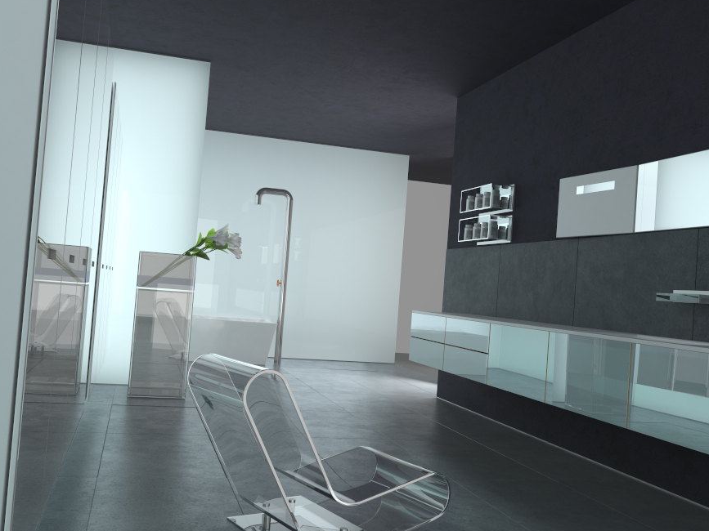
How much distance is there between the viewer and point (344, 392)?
8.88 metres

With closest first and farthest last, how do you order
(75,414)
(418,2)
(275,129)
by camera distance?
(75,414) < (418,2) < (275,129)

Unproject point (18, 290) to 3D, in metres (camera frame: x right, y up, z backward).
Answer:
(-0.85, -0.06, -1.81)

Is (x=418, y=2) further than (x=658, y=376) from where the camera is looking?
Yes

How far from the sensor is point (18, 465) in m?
1.82

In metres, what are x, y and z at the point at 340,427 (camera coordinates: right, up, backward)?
(-0.13, -1.47, -6.59)

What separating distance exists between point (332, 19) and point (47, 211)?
5.35 meters

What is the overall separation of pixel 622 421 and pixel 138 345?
4755mm

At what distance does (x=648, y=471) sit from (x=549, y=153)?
3102 mm

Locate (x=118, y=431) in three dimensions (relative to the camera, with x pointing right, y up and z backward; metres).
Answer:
(-1.86, -1.32, -5.67)

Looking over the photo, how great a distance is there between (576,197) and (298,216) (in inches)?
269

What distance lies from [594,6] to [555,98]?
3.40ft

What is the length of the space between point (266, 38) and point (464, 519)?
5.29 meters

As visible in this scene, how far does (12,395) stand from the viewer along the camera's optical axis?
5.92 feet

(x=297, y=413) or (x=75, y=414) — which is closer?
(x=297, y=413)

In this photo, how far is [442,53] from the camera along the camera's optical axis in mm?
7589

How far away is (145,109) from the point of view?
8.15 meters

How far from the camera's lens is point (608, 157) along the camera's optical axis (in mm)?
6174

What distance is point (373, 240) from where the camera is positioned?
12949 mm

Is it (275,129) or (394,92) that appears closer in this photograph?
(394,92)

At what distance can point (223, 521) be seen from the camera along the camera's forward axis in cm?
375

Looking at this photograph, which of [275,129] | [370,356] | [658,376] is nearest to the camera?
[658,376]

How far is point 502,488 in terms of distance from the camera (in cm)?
492
